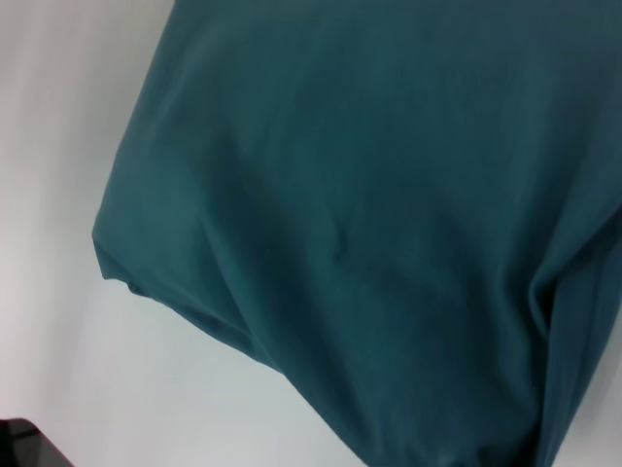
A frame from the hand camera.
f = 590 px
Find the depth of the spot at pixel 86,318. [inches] 15.7 in
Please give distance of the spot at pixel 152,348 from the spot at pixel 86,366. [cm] 6.5 cm
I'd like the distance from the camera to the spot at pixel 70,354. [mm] 404 mm
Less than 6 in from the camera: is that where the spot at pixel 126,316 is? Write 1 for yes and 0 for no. 0
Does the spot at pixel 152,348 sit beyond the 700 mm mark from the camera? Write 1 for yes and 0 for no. 0
